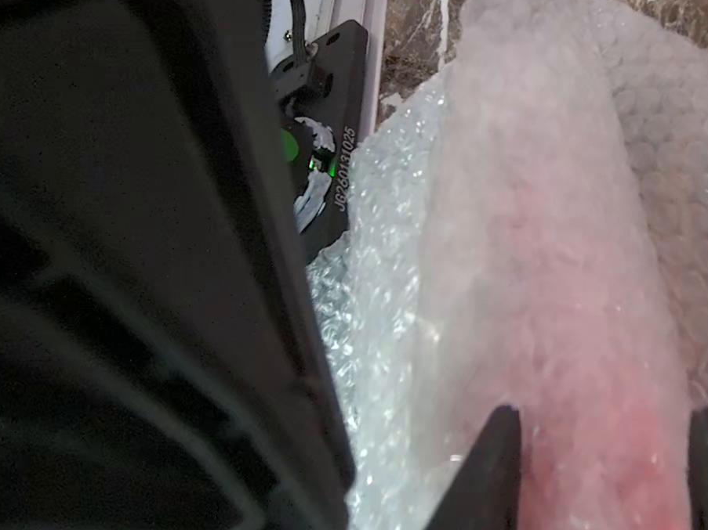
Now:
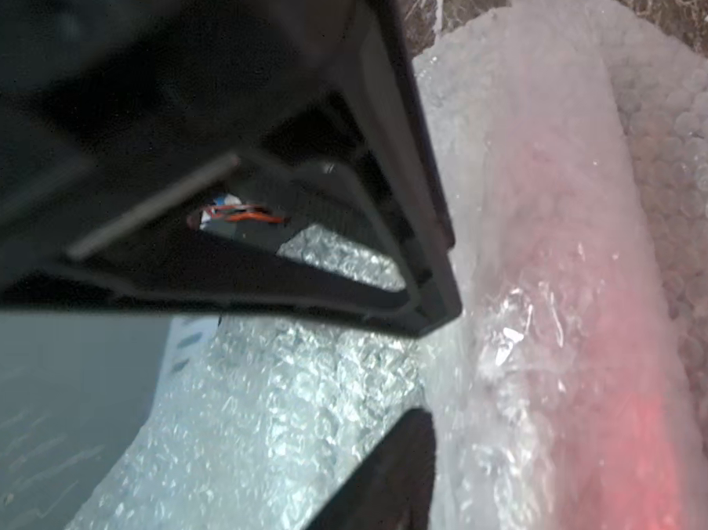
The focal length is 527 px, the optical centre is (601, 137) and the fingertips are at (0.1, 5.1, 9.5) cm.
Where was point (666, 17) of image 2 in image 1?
[702, 27]
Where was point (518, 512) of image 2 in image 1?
out of view
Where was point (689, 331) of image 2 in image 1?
out of view
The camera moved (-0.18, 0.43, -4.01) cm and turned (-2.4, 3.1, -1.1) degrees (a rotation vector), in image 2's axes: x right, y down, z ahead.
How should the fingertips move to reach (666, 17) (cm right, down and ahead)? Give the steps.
In image 1: (702, 27)
Lens distortion: small, but non-square pixels can throw off triangulation
Depth by eye ≈ 23.8 cm
Right of the camera ≈ 2.9 cm
Down from the camera ≈ -5.1 cm
From the fingertips = (right, down, depth) - fingertips = (2.9, -5.1, 23.8) - (0.1, 5.1, 9.5) = (2.8, -10.2, 14.3) cm
Between the fingers? no
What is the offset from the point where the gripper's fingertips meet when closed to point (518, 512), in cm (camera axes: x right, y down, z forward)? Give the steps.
In image 1: out of view, so can't triangulate
Depth by eye ≈ 12.2 cm
Right of the camera ≈ -1.9 cm
Down from the camera ≈ 8.1 cm
From the fingertips = (right, down, depth) - fingertips = (-1.9, 8.1, 12.2) - (0.1, 5.1, 9.5) = (-2.0, 3.0, 2.7) cm
Between the fingers? no
